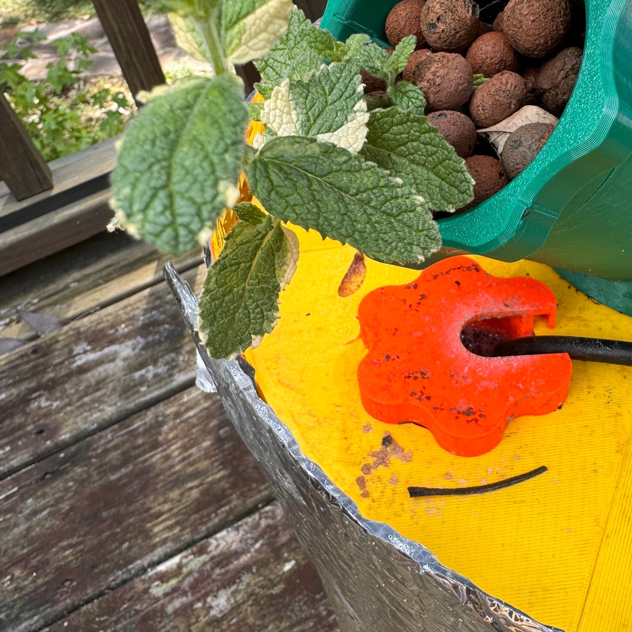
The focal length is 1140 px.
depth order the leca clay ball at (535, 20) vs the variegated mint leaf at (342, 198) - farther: leca clay ball
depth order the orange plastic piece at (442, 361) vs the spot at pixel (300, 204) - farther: orange plastic piece at (442, 361)
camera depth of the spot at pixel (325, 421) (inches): 11.8
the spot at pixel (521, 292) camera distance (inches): 12.0
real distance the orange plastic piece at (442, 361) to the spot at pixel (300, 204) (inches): 3.5
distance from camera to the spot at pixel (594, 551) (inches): 10.6
